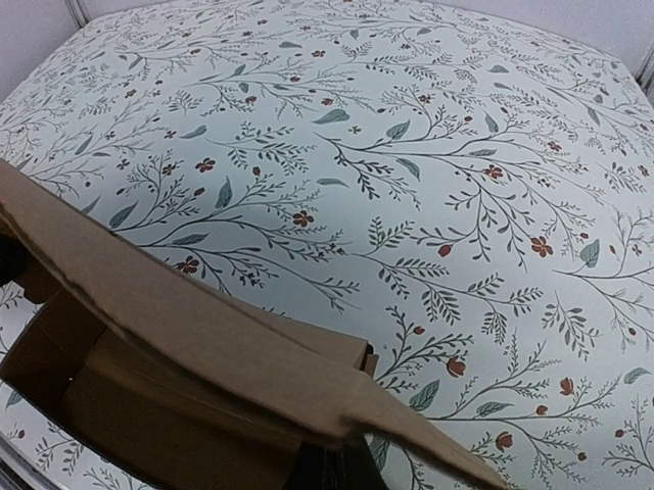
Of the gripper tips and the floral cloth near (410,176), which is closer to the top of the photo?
The floral cloth near (410,176) is nearer the top of the photo than the gripper tips.

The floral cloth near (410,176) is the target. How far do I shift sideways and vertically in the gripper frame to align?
To center the floral cloth near (410,176) on the tool axis, the gripper moves 64 millimeters to the right and 23 millimeters up.

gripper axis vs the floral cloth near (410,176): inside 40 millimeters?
no

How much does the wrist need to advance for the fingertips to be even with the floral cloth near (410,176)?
The floral cloth near (410,176) lies ahead of the gripper tips, along the gripper axis, by 200 millimeters.

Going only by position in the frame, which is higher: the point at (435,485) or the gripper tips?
The gripper tips are higher in the frame.

